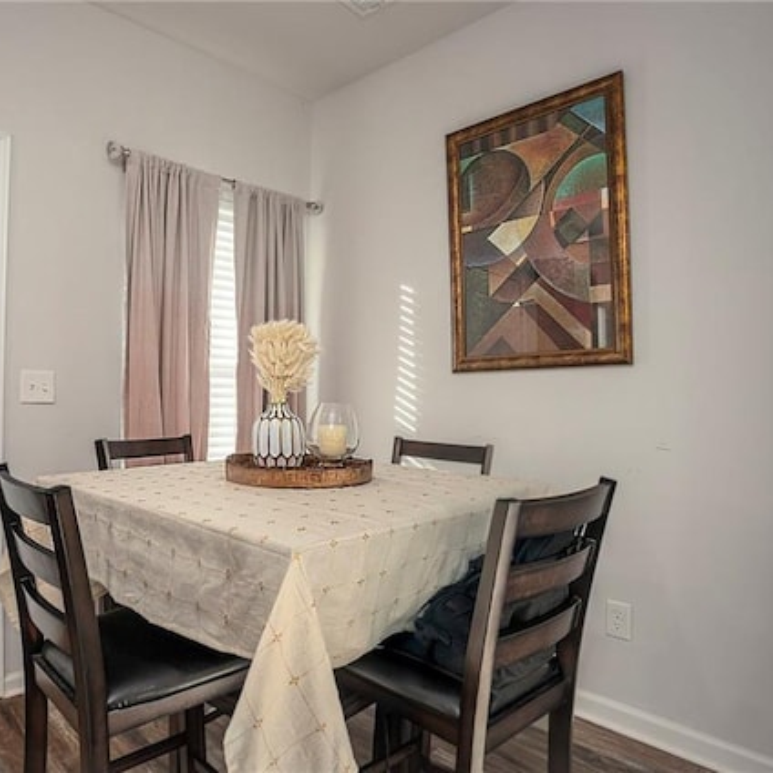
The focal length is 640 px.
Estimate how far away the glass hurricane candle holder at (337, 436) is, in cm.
181.0
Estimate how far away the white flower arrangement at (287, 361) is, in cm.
172.7
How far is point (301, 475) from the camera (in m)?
1.63
